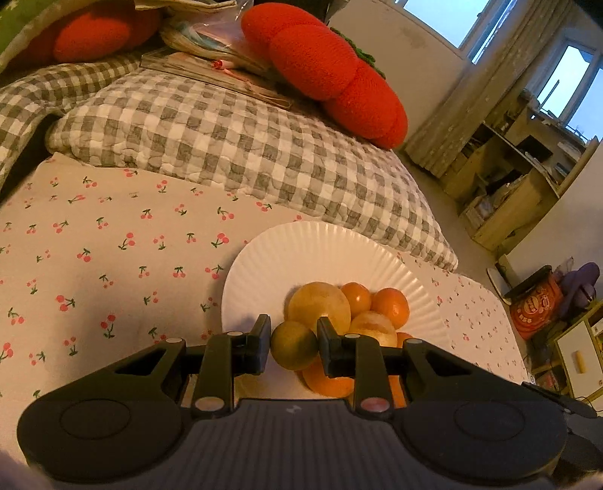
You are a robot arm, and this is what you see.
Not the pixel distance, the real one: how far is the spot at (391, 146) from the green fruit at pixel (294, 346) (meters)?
0.438 meters

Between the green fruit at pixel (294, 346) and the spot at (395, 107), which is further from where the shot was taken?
the spot at (395, 107)

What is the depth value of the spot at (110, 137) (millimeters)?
224 millimeters

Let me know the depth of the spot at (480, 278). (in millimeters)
1311 millimeters

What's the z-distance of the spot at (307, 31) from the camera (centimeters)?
29.1 centimeters

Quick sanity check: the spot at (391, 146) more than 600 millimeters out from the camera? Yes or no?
no

